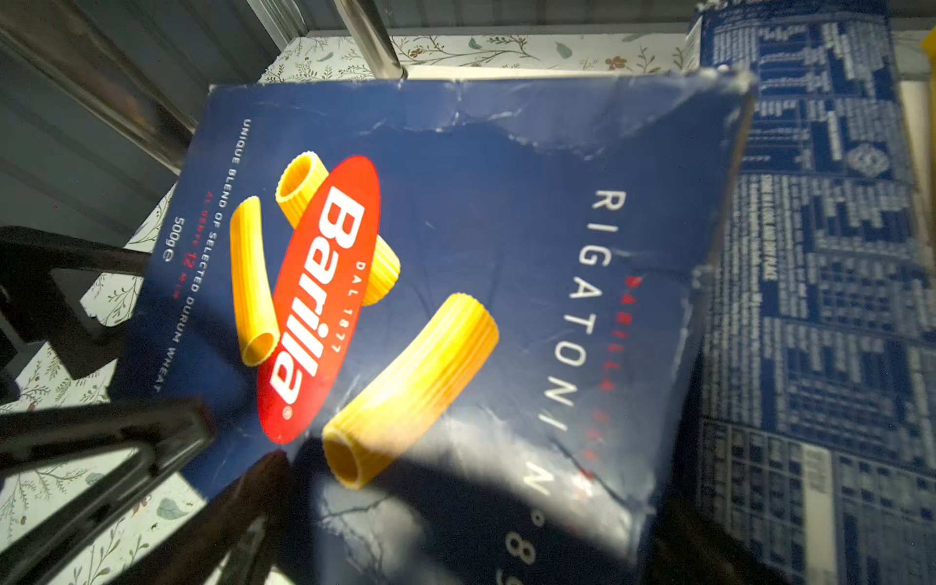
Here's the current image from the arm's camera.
### What horizontal-and-vertical displacement aligns the gripper with the narrow blue box at pixel (820, 253)?
Go 0.126 m to the right and 0.047 m up.

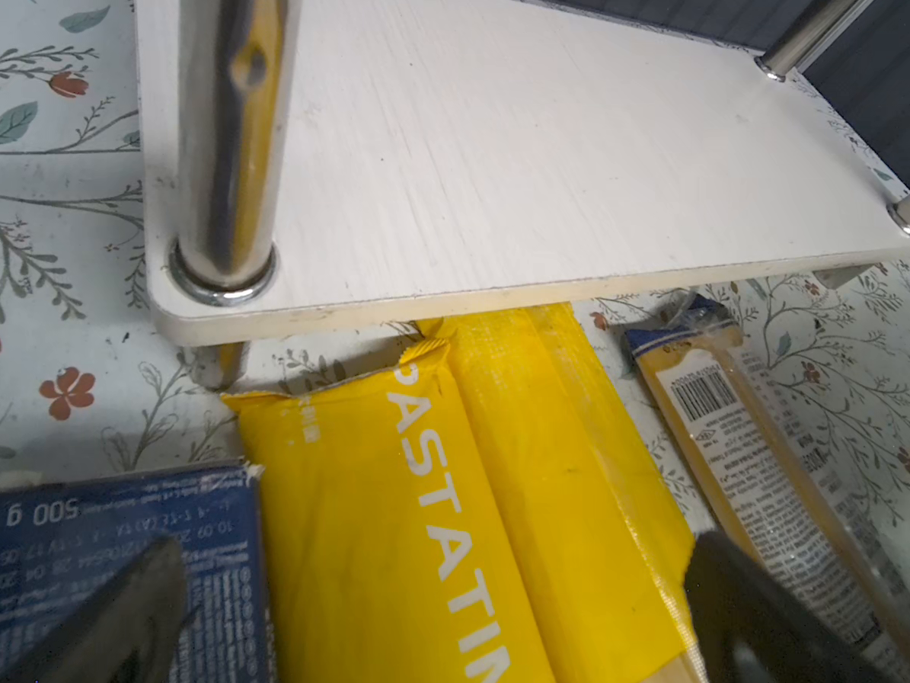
### What horizontal-and-vertical displacement aligns the gripper with the yellow bag at pixel (355, 563)?
Go 0.025 m to the left and 0.059 m down.

